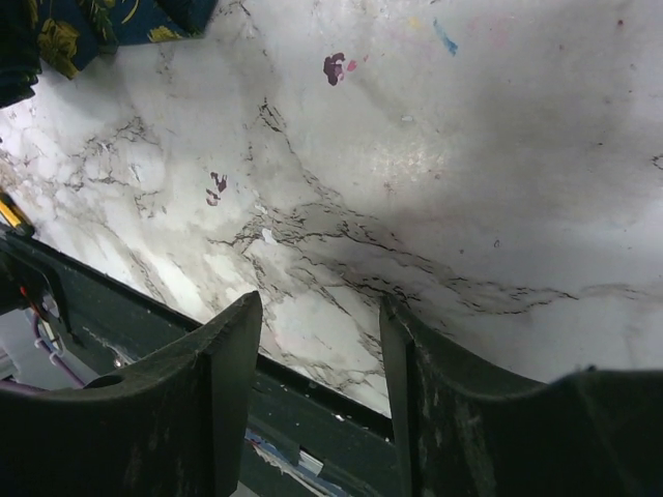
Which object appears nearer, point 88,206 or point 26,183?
point 88,206

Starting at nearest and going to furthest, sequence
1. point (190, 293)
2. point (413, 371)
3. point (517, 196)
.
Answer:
1. point (413, 371)
2. point (517, 196)
3. point (190, 293)

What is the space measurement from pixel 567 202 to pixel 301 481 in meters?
0.221

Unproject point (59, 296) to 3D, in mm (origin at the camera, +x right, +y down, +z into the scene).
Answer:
(-255, 42, 372)

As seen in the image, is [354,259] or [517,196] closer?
[517,196]

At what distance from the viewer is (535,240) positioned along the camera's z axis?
0.367 ft

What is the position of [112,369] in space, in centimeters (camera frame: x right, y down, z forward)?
(-20.4, 10.8, 37.0)

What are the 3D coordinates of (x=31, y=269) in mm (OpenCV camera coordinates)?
(-288, 17, 381)

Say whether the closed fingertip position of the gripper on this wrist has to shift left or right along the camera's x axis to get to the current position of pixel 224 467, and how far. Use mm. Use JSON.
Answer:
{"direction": "left", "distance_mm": 22}

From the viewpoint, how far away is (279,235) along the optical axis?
0.171 meters

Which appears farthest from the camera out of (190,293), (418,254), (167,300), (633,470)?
(167,300)

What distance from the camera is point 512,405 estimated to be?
0.139 feet

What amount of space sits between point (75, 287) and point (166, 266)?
171 millimetres

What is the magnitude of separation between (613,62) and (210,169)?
0.488 ft

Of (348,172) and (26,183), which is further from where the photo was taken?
(26,183)

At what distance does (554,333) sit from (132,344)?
1.017ft

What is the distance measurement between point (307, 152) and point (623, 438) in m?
0.130

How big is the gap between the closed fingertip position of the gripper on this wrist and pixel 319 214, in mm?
34

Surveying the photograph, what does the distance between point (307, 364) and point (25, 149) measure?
27.0 centimetres

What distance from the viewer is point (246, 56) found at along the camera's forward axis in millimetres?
144

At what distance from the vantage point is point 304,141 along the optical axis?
0.144 meters

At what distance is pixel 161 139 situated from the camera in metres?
0.193

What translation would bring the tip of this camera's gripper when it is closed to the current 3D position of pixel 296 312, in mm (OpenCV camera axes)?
(-12, 8, 36)

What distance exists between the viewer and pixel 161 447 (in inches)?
2.57

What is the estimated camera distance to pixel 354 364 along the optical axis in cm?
17.6

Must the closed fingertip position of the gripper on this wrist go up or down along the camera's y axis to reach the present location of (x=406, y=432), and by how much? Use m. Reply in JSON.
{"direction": "down", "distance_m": 0.022}

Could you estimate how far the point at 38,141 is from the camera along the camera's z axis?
275 millimetres
